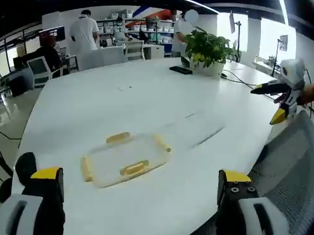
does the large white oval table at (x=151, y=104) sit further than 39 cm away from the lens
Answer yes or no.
Yes

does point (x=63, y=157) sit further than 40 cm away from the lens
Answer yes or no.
No

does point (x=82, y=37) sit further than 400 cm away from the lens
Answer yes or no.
No

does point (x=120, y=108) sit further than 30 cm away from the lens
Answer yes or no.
Yes

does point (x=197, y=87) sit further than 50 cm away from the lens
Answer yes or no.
Yes

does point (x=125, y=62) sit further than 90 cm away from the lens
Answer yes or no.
Yes

